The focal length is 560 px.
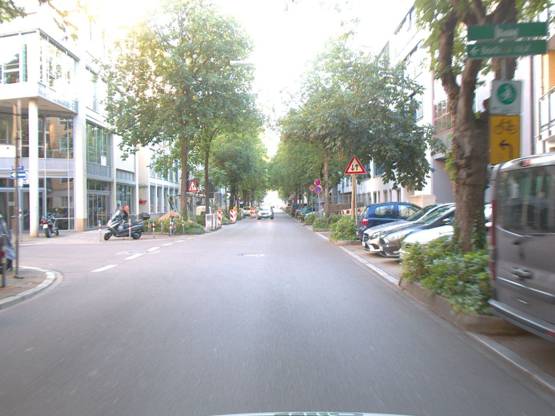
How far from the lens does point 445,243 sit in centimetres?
1062

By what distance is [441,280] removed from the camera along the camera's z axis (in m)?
8.57

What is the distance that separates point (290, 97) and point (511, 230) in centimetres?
3119

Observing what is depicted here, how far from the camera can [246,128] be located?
39141 mm

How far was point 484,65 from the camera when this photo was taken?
8836mm

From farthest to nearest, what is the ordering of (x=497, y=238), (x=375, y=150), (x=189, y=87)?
(x=189, y=87) > (x=375, y=150) > (x=497, y=238)

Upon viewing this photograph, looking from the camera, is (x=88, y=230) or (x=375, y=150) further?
(x=88, y=230)

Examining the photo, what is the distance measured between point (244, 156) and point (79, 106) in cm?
2559

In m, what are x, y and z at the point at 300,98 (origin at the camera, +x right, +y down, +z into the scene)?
(1.31, -6.06, 32.39)

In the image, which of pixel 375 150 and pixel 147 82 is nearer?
pixel 375 150

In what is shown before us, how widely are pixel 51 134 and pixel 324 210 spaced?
19.4 m

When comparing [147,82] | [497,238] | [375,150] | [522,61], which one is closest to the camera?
[497,238]

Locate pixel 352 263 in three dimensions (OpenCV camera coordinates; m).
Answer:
(2.00, 1.40, 14.84)

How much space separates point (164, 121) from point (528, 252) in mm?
25929

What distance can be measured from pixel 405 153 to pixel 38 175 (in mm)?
18089

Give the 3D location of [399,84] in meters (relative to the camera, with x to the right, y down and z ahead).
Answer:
(4.81, -4.66, 21.96)

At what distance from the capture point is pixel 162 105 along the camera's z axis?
34.2 metres

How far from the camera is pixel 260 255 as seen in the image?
16.3 m

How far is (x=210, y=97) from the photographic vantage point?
30.4 metres

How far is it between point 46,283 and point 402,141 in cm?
1496

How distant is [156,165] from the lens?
142ft

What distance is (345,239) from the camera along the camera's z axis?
21.4m
